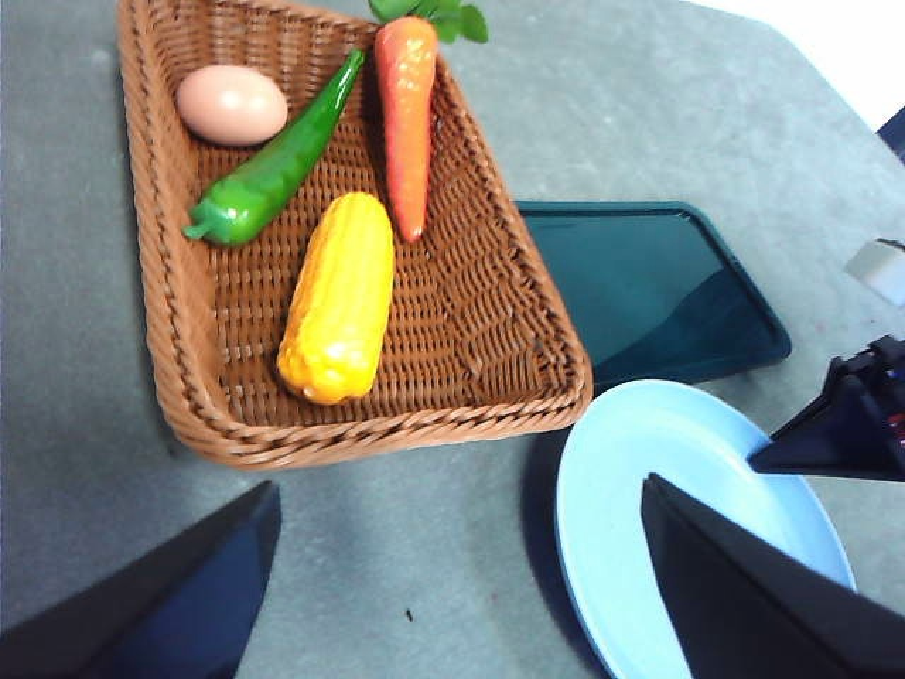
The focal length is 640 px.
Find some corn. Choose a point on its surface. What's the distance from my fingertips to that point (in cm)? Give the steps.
Where the fingertips would meet: pixel (468, 494), depth ≈ 12.3 cm
Corn: pixel (341, 297), depth ≈ 29.6 cm
Ahead = object depth - fingertip depth = 29.6 - 12.3 = 17.3 cm
Right of the fingertips ≈ -5.7 cm
Down from the fingertips ≈ -4.9 cm
Distance = √(ahead² + right² + down²) = √(17.3² + (-5.7)² + (-4.9)²) = 18.9 cm
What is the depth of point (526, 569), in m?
0.32
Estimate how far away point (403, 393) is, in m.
0.33
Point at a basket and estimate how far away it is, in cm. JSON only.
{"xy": [184, 340], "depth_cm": 24.6}
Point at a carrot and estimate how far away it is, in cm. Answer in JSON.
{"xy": [406, 119], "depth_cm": 40.0}
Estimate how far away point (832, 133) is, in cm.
87.2
